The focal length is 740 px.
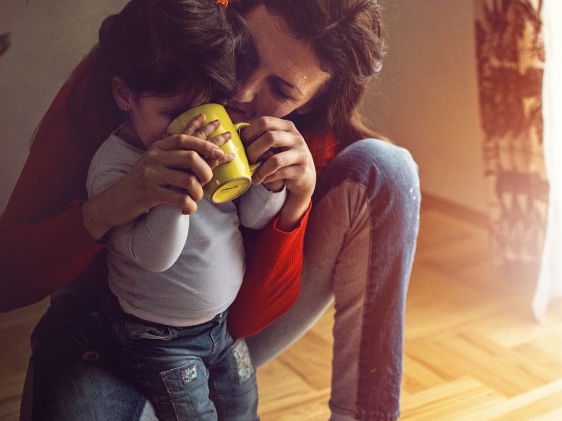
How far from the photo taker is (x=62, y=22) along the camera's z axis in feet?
2.61

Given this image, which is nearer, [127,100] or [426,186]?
[127,100]

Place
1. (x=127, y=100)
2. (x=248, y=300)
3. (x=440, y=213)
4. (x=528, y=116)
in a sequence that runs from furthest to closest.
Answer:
(x=440, y=213), (x=528, y=116), (x=248, y=300), (x=127, y=100)

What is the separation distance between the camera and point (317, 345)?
4.39 feet

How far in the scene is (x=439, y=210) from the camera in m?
1.70

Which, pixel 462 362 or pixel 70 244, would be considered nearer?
pixel 70 244

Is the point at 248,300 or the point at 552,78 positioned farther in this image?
the point at 552,78

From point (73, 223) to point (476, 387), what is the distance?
747 millimetres

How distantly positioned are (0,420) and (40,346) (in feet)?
0.45

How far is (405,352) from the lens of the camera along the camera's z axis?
1.32m

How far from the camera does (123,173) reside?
753 mm

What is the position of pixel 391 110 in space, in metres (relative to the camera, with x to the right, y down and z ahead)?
(0.16, -0.14, 1.05)

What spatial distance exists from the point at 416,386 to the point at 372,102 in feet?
1.67

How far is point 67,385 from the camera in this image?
2.64 ft

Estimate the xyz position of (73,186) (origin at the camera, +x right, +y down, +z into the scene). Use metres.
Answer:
(-0.23, -0.03, 0.82)

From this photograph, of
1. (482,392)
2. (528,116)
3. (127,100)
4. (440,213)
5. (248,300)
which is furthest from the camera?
(440,213)

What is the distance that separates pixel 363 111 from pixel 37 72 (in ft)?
1.36

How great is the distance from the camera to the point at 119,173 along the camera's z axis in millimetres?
753

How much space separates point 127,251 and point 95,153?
0.12 metres

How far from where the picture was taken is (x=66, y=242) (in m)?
0.76

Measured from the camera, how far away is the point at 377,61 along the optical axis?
84 centimetres

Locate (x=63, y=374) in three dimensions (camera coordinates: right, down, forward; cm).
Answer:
(-24, 18, 81)

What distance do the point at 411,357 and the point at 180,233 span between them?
72 centimetres
